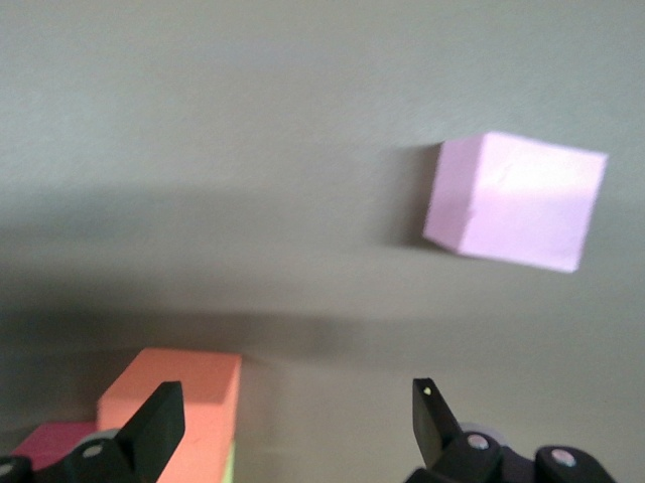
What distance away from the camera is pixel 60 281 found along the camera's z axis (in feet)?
0.79

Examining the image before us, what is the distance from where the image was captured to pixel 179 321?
0.25m

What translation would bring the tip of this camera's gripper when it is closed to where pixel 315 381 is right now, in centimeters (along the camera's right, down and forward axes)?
(0.5, 3.4, 9.8)

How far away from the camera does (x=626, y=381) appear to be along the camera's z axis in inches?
10.86

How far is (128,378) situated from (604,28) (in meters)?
0.34

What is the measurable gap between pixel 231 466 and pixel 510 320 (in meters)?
0.21

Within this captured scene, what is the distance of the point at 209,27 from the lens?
0.22m

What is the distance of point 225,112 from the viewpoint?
22.9cm

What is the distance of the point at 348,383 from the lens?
26.3 centimetres

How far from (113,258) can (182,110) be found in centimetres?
10.0

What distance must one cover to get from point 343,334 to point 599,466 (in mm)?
172

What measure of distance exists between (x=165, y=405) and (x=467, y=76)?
234 mm

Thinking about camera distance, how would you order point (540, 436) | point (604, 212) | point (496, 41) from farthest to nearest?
point (540, 436) > point (604, 212) > point (496, 41)

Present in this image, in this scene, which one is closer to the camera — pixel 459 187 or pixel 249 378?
pixel 459 187

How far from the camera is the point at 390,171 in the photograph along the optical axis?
0.24 metres

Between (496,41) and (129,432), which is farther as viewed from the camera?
(496,41)

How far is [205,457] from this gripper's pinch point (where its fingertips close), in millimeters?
79

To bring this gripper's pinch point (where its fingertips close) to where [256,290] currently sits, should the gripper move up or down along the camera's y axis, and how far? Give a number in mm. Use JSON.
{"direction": "up", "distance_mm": 30}

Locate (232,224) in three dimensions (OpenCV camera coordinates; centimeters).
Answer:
(-5.7, -1.1, 24.1)

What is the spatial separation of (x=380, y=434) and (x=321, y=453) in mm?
43

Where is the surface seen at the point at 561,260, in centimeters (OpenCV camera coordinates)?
(12.1, 0.9, 19.8)

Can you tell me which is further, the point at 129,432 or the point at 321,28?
the point at 321,28

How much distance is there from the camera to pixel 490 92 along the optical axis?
23.7 cm

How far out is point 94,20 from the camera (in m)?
0.22

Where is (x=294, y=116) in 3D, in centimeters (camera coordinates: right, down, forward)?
(-1.8, -7.6, 23.2)

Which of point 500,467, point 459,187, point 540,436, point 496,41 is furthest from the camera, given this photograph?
point 540,436

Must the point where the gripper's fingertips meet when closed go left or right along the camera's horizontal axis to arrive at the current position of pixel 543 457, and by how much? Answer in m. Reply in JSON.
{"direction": "right", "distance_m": 0.065}
